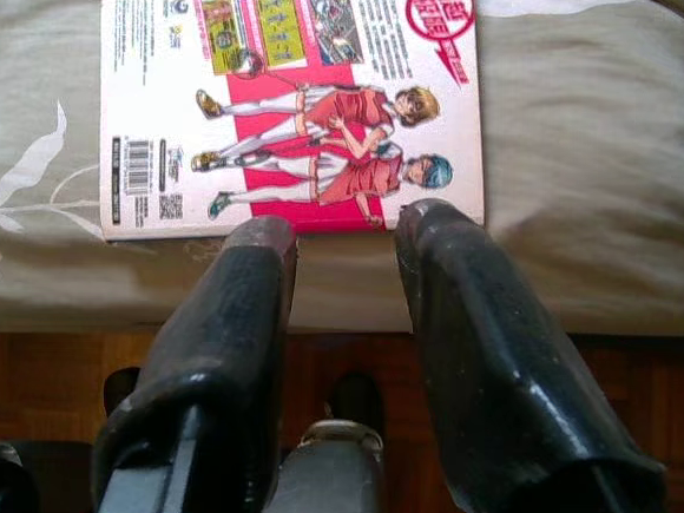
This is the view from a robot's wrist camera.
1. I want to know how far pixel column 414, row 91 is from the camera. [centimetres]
25.8 centimetres
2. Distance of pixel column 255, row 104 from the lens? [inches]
10.4 inches
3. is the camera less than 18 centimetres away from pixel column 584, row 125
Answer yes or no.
no
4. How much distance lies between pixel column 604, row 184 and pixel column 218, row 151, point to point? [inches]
8.3 inches
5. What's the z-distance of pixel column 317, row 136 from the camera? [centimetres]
25.9 centimetres
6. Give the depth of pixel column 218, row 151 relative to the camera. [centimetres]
26.3 centimetres
